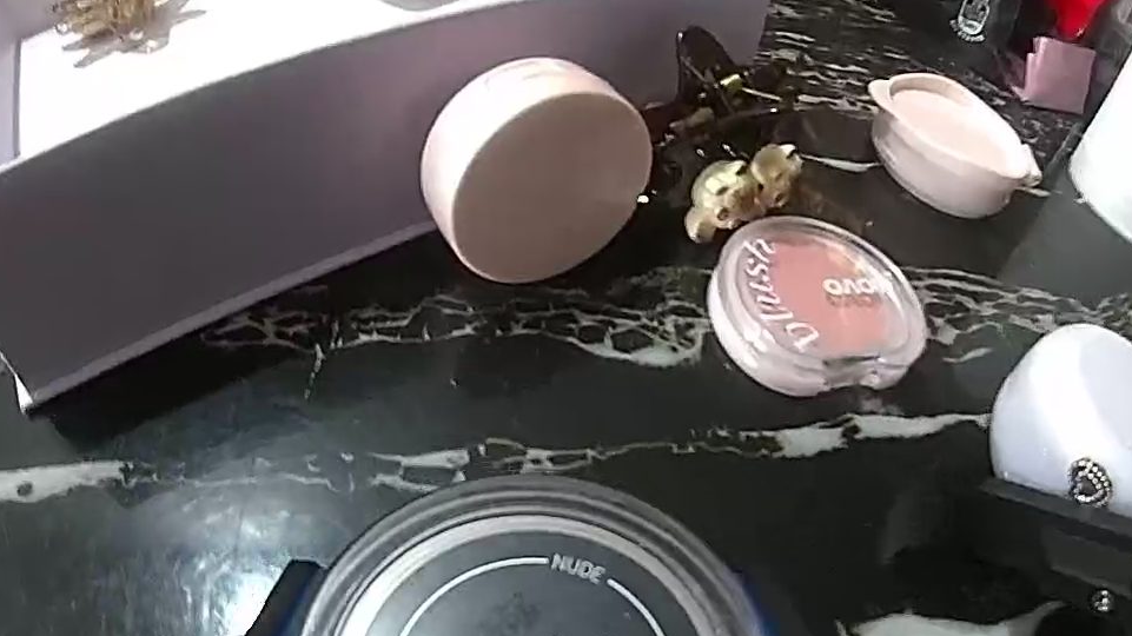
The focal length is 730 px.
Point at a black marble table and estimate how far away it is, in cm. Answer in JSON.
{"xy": [84, 472], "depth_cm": 13.3}
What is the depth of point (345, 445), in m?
0.143
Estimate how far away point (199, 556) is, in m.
0.126
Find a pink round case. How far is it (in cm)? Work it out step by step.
Position in the image: (537, 184)
Opposite edges: (451, 249), (613, 87)
Span in the image = sqrt((613 - 451)^2 + (249 - 87)^2) = 229 px
True span: about 4.7 cm
Distance = focal length * true span / span in the image = 730 * 4.7 / 229 = 15.0 cm
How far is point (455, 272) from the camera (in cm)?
17.2
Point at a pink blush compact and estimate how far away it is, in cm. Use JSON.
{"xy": [814, 307], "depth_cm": 16.2}
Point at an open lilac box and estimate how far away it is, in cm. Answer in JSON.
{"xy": [343, 95], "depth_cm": 13.5}
